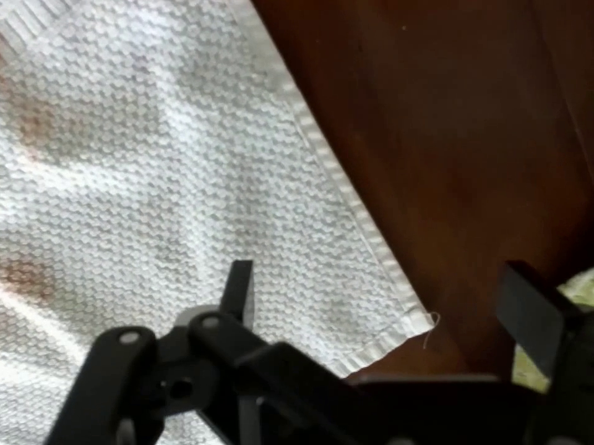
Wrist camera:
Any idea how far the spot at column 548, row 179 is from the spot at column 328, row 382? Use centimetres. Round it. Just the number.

15

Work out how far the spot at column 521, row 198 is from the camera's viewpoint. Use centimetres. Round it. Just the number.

19

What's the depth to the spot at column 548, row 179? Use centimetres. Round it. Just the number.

19

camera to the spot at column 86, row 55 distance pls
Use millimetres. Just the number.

172

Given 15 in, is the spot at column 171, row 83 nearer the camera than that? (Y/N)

Y

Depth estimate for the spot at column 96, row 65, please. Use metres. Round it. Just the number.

0.17

